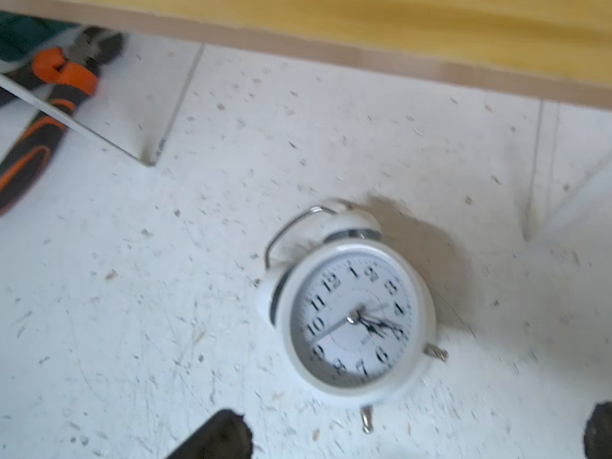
Tell which is farther away: the surface at (258, 322) or the surface at (570, 398).
1) the surface at (570, 398)
2) the surface at (258, 322)
Answer:
2) the surface at (258, 322)
From the round white twin-bell clock at pixel (358, 318), how far is the surface at (570, 398)?
1) 206 mm
2) 137 mm
Answer:
2) 137 mm
From this vantage point, how far off is the round white twin-bell clock at pixel (358, 318)?
1) 377 mm
2) 210 mm
Answer:
2) 210 mm
